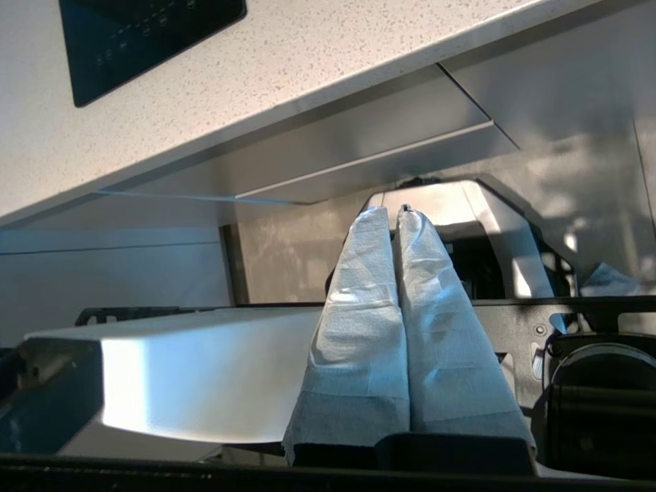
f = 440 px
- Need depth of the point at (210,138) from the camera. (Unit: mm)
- 505 mm
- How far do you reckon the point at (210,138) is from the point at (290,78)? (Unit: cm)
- 12.9 cm
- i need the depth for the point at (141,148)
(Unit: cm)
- 55.2 cm
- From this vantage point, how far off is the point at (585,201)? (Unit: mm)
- 984 mm
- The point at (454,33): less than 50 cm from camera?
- Yes
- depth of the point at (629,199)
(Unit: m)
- 0.938 m
